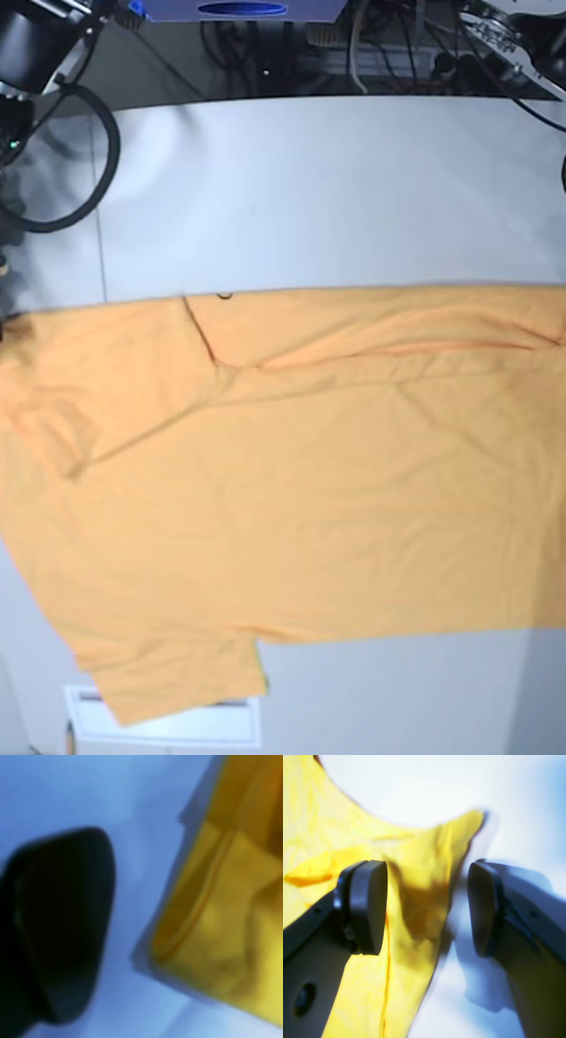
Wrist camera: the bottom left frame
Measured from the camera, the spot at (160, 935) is 13 cm away.
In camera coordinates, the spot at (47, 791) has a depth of 13 cm.
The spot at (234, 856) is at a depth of 13 cm.
